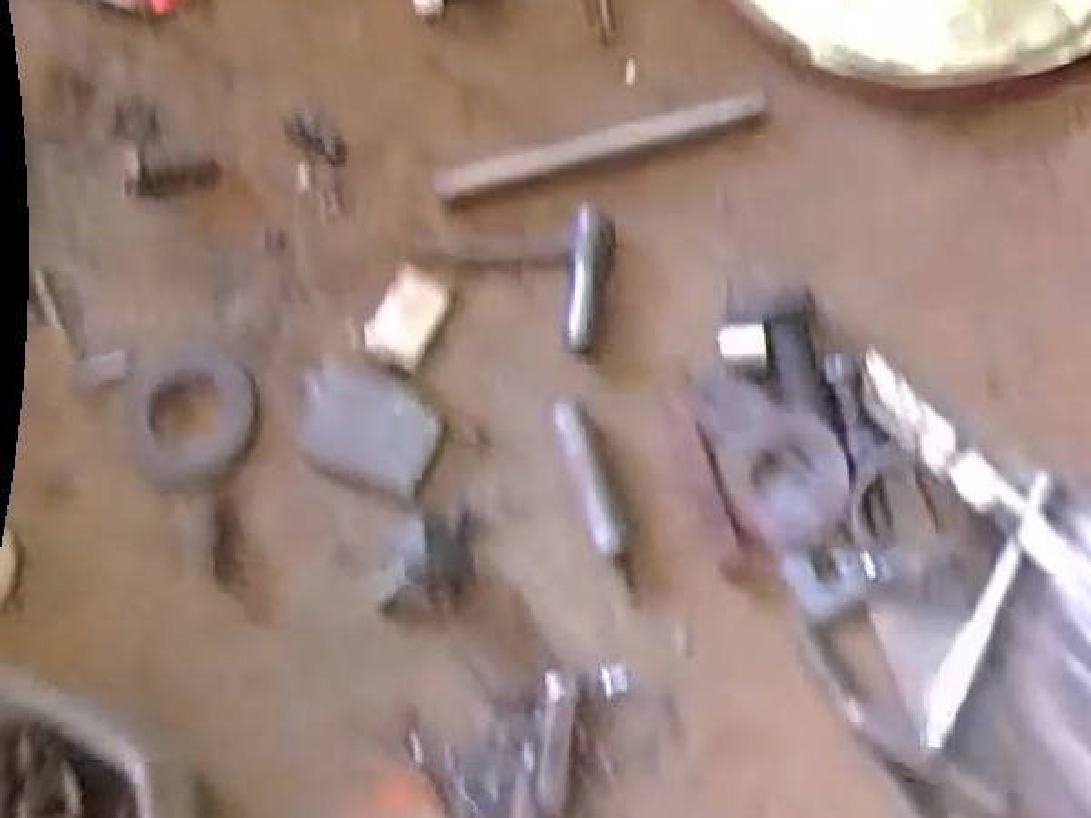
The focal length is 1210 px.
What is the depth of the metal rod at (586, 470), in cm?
40.7
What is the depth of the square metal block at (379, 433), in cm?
41.0
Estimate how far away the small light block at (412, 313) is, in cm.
43.2
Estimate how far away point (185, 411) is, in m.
0.422
